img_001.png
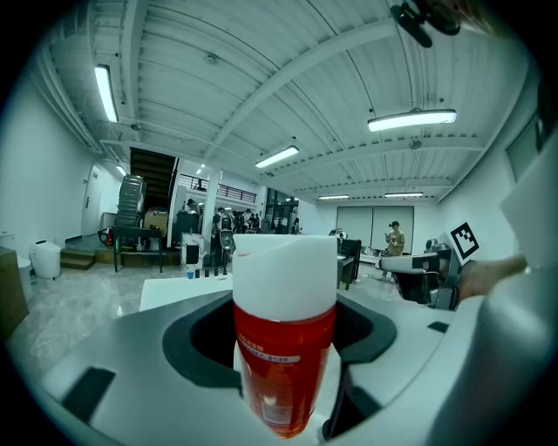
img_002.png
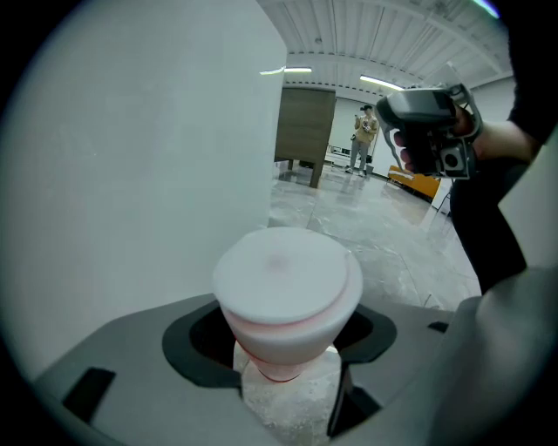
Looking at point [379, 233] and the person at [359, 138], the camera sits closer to point [379, 233].
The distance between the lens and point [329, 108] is 0.73 meters.
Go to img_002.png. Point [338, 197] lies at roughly 0.95 meters from the camera.
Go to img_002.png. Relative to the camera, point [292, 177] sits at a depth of 1.29 meters.
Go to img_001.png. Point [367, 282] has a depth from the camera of 2.92 meters.
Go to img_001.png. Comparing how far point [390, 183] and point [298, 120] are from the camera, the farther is point [390, 183].
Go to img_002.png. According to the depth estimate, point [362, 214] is 0.73 meters from the camera.
